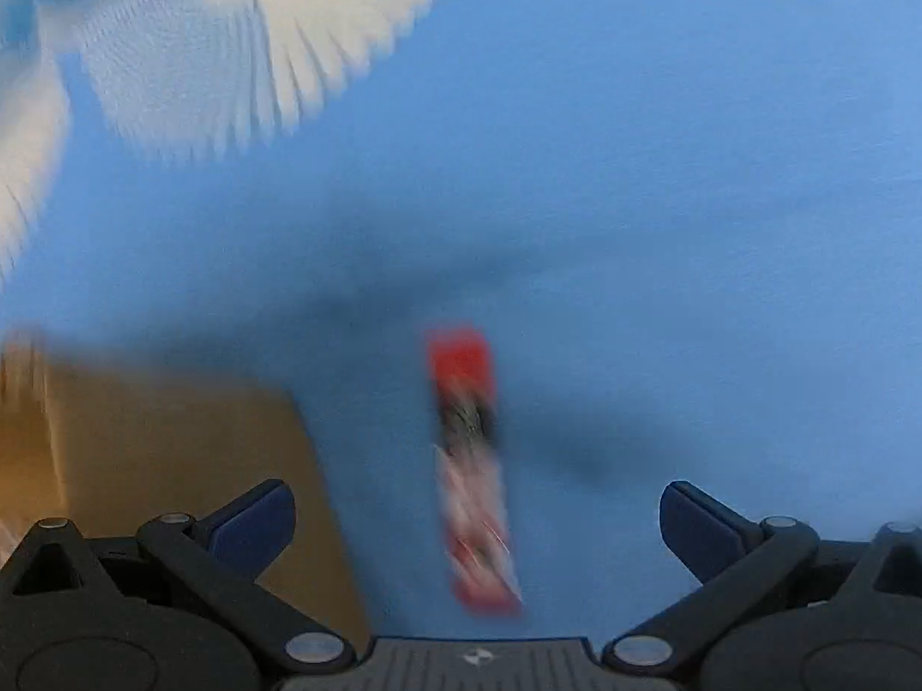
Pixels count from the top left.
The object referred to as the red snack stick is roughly 0.108 m long.
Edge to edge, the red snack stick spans 0.023 m.
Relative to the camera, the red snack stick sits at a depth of 0.199 m.
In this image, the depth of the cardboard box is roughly 0.123 m.
